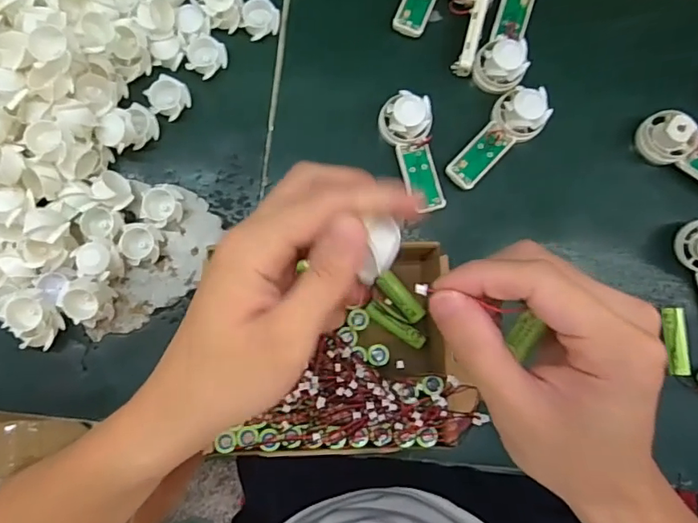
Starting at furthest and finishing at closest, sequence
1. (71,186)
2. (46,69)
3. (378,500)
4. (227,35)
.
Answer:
(378,500) → (227,35) → (71,186) → (46,69)

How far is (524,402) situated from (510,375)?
1.1 centimetres

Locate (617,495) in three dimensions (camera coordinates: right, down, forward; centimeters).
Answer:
(10.9, 9.5, 22.5)

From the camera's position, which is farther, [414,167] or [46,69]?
[414,167]

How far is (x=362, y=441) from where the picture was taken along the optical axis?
0.34 m

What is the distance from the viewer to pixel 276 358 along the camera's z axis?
20.4 cm

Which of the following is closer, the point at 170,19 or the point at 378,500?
the point at 170,19

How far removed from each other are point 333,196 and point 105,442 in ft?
0.47

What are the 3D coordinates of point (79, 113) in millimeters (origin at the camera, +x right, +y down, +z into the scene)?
(-189, -104, 345)

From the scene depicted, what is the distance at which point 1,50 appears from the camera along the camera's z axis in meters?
0.32

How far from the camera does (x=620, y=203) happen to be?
0.45m

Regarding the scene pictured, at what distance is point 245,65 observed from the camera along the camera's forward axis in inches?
15.97

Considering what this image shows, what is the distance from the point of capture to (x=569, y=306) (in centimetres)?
19.7

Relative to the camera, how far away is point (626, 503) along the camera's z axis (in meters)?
0.23

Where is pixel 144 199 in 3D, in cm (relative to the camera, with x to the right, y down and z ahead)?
(-15.6, -4.8, 38.1)

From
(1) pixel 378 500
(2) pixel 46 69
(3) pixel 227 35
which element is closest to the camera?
(2) pixel 46 69

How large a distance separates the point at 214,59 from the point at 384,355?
0.26 meters

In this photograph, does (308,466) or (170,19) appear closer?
(170,19)

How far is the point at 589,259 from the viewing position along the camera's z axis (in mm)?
410

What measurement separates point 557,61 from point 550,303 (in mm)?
345

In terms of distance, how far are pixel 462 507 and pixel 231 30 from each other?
0.48 m

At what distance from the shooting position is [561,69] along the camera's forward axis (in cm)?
46.1

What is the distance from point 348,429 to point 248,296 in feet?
0.55
